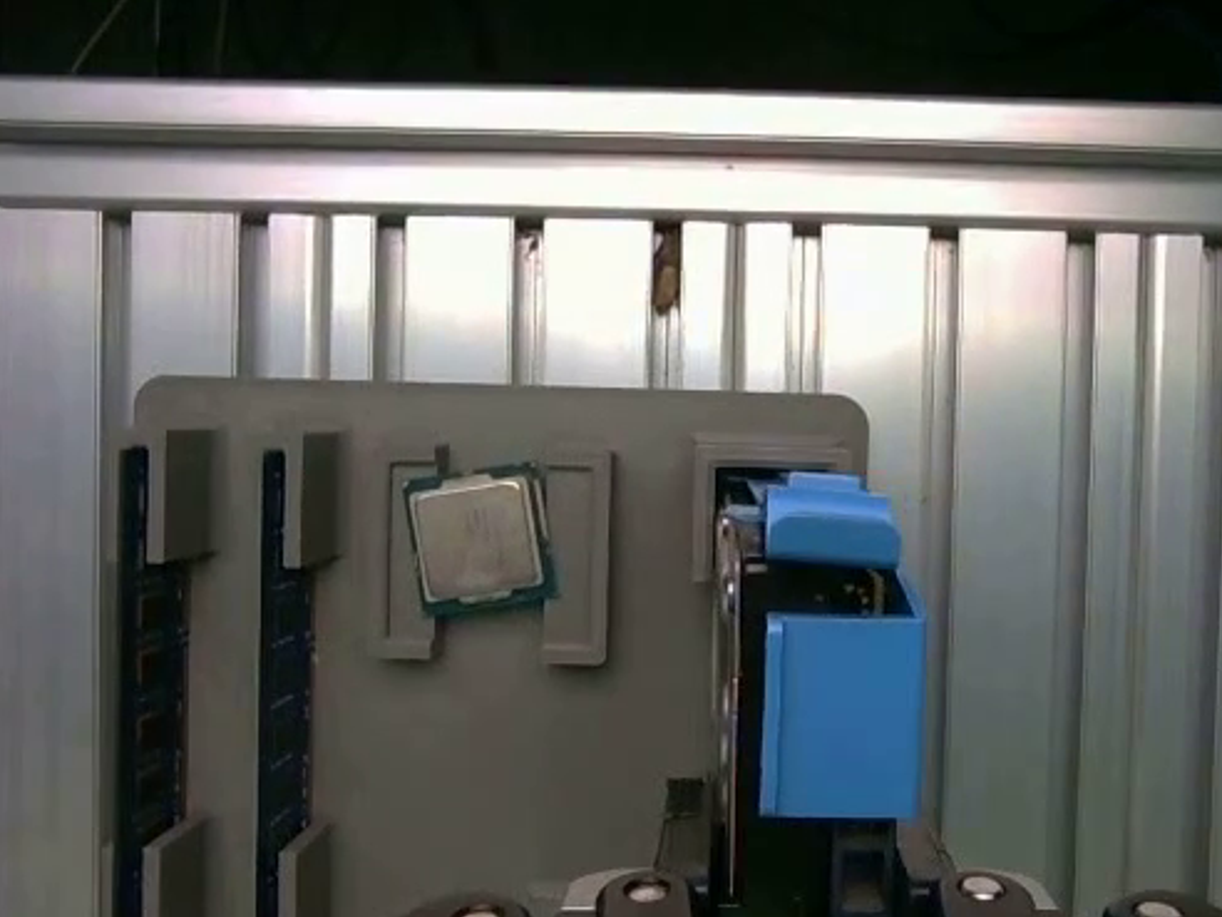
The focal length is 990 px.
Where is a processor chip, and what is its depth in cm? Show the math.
Position in the image: (480, 535)
Opposite edges: (415, 549), (545, 532)
Span in the image = √((545 − 415)² + (549 − 532)²) = 131 px
Actual span ≈ 3.5 cm
Distance = focal length × actual span ÷ span in the image = 990 × 3.5 ÷ 131 = 26.5 cm
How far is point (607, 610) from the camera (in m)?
0.27
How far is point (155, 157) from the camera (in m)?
0.28
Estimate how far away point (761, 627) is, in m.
0.13
